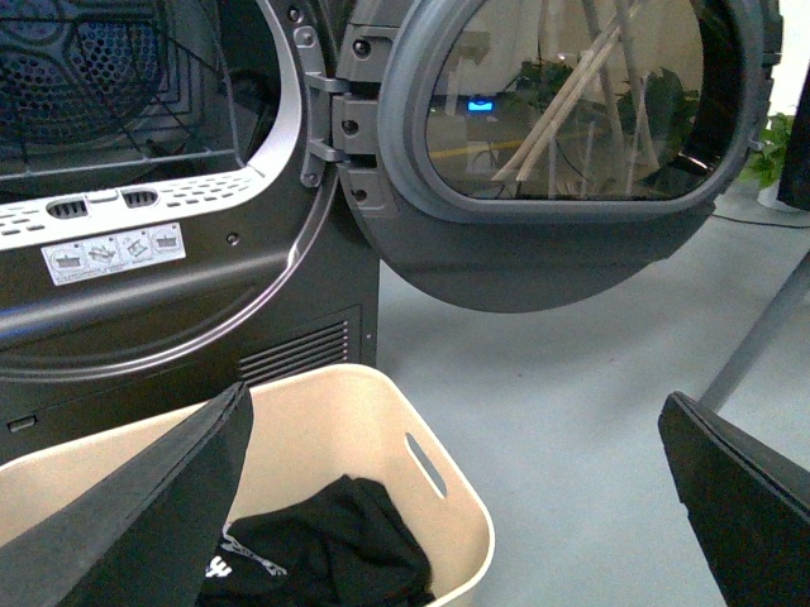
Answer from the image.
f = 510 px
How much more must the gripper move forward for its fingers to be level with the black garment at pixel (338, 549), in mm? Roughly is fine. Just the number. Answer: 211
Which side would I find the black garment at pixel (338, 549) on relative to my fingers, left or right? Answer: left
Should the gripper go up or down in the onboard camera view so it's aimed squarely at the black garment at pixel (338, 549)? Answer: down
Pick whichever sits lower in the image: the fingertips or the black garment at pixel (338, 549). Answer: the black garment at pixel (338, 549)
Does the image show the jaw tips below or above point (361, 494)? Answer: above
